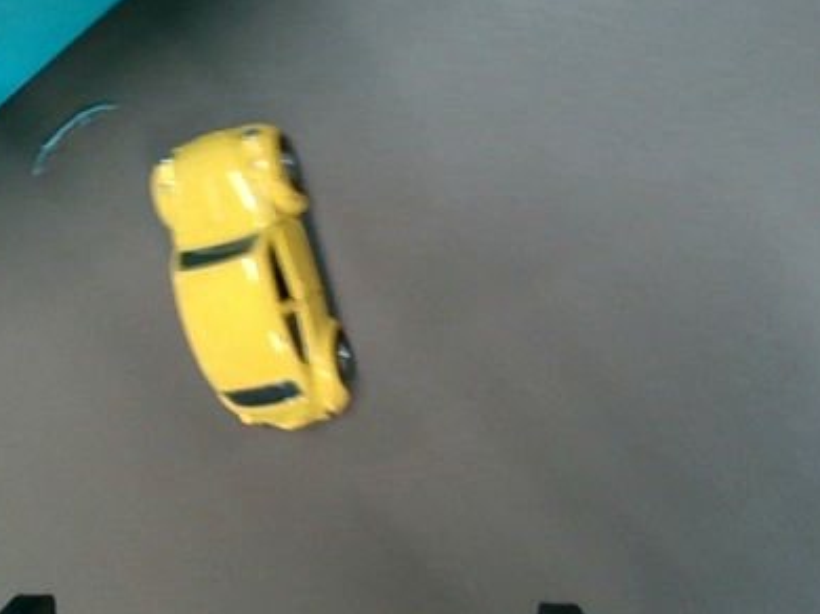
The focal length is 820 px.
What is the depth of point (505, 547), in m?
0.302
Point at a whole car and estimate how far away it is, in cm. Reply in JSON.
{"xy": [253, 280], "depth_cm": 26.0}
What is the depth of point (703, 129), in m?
0.246
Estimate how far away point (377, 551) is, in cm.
31.6
